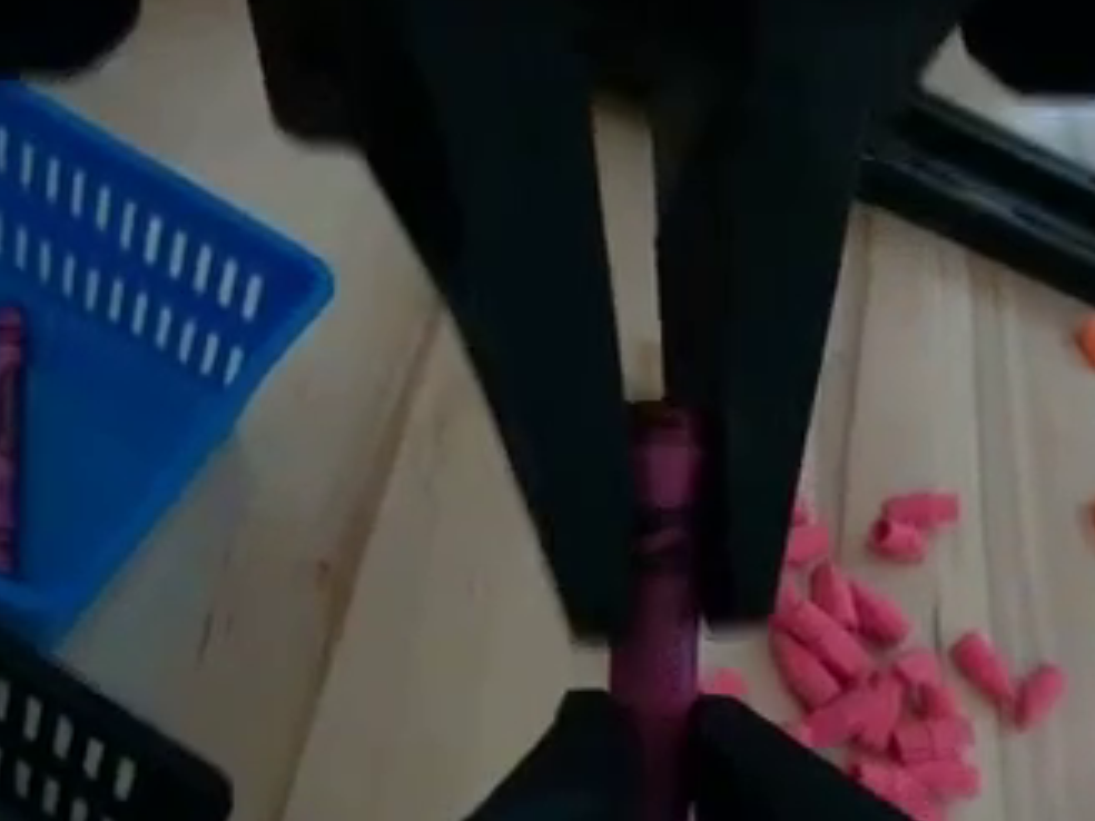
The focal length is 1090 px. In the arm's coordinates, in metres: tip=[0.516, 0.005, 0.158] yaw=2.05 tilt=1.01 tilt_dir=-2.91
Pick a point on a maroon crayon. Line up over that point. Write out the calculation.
Maroon crayon: at (655, 785)
Going straight down, the gripper lands at: (668, 736)
Gap right in the image ~ -0.002 m
Gap up in the image ~ -0.007 m
Image right, in the arm's axes = (cos(yaw), sin(yaw)) = (cos(2.05), sin(2.05)) = (-0.461, 0.887)
Image up, in the arm's axes = (-sin(yaw), cos(yaw)) = (-0.887, -0.461)
Move = gap right * image right + gap up * image up = -0.002 * (-0.461, 0.887) + (-0.007) * (-0.887, -0.461) = (0.007, 0.001) m
Target = tip + move = (0.516, 0.005) + (0.007, 0.001) = (0.523, 0.006) m
Length of the move = sqrt(0.007**2 + 0.001**2) = 0.007 m
Lined up before the move (within 0.02 m)? 0.007 < 0.02, so yes
